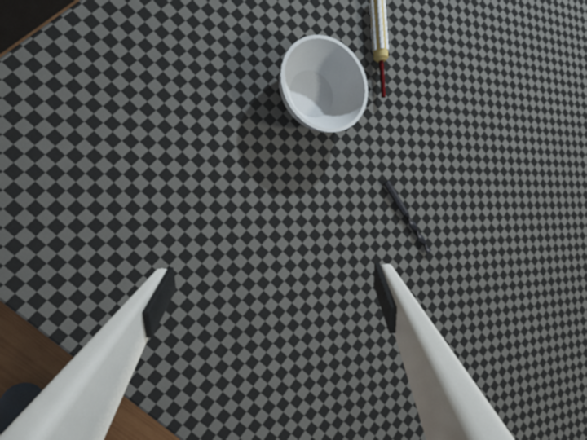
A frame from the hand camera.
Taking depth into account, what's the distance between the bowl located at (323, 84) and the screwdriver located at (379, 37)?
80 mm
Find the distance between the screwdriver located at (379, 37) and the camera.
450 mm
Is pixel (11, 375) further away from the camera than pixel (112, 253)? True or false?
true
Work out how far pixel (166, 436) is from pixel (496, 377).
947 mm
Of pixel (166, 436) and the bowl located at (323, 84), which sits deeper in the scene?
pixel (166, 436)
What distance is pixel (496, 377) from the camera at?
499 mm
